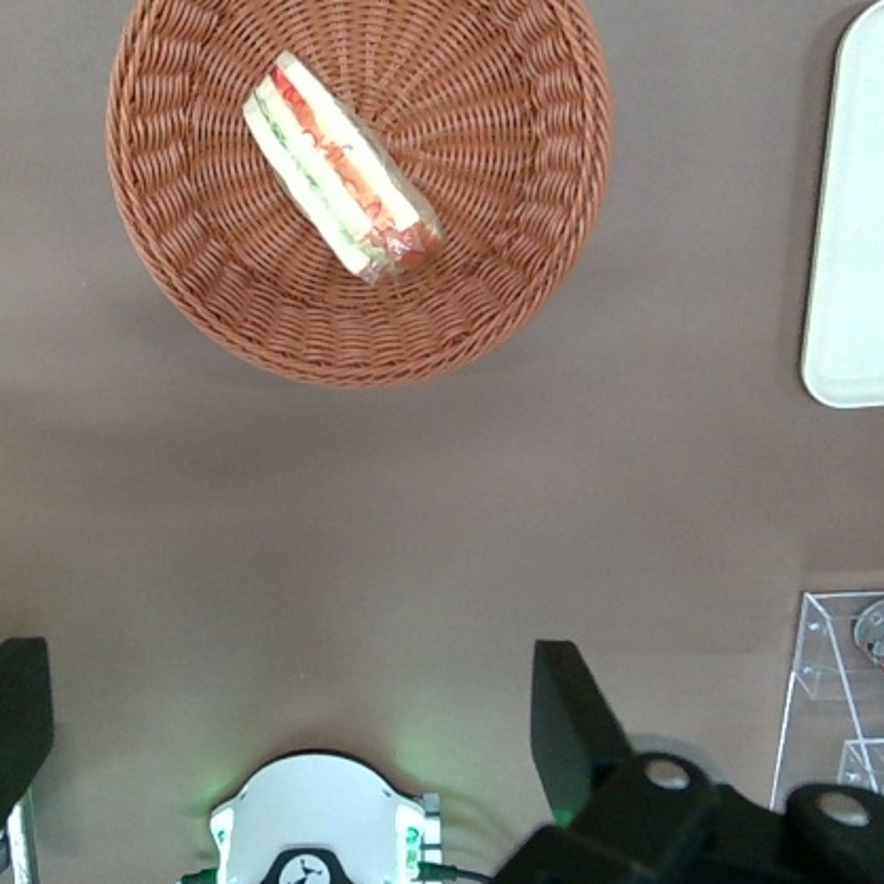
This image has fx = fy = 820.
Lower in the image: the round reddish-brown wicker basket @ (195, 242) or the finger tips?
the finger tips
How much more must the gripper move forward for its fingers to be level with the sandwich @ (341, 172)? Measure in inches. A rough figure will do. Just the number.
12
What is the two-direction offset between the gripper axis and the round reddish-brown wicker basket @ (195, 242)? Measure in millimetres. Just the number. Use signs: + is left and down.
(+90, -85)
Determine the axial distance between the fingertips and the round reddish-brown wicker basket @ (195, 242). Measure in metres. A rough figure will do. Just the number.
0.38
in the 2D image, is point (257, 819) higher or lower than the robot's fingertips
lower
